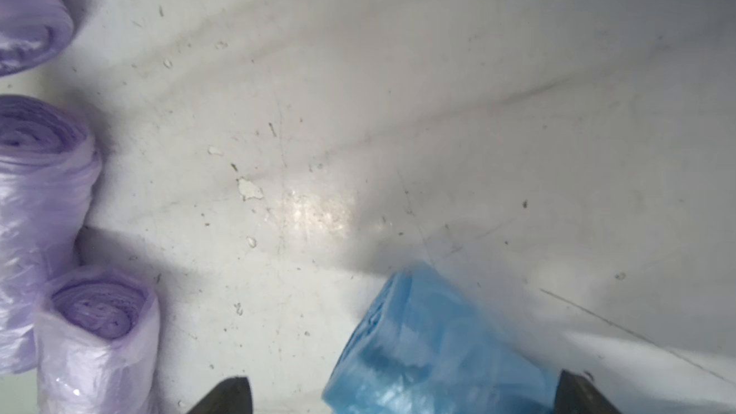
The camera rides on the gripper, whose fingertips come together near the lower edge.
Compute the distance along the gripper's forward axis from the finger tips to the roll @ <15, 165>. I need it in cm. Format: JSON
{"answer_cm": 3.1}
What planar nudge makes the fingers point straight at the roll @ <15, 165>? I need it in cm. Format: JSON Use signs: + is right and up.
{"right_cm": -10.8, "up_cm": 4.6}
